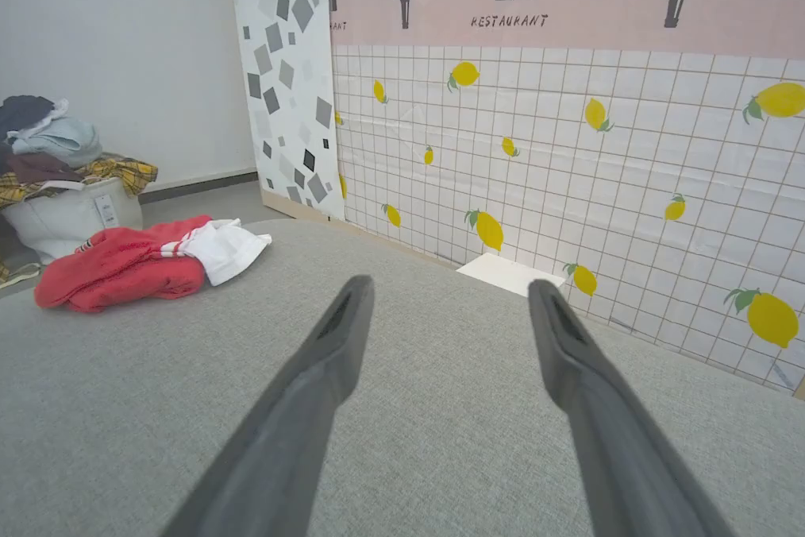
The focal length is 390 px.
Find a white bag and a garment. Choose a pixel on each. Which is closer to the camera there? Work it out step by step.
White bag: at (54, 222), depth ≈ 116.0 cm
Garment: at (117, 272), depth ≈ 34.7 cm
Compare the depths: 34.7 < 116.0
Answer: garment
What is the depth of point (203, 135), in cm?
182.0
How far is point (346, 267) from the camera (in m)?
0.448
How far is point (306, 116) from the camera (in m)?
1.319
